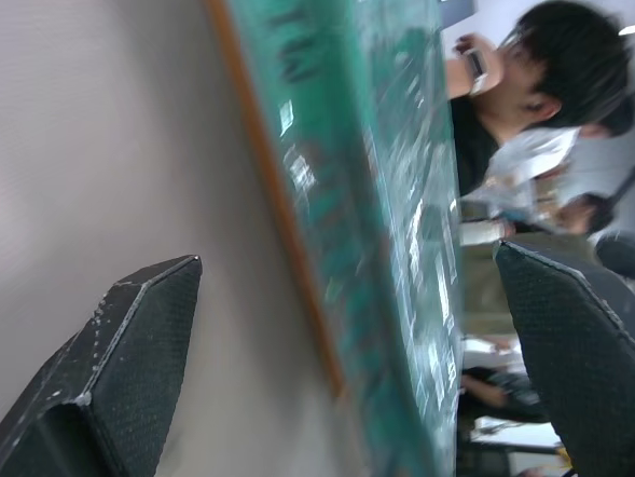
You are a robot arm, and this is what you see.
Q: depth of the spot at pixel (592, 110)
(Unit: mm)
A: 853 millimeters.
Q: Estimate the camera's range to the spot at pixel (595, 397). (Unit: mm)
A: 66 millimeters.
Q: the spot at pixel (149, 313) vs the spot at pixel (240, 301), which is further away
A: The spot at pixel (240, 301).
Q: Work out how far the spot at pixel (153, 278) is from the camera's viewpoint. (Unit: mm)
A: 77 millimeters.
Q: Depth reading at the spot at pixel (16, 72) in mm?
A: 71 millimeters.
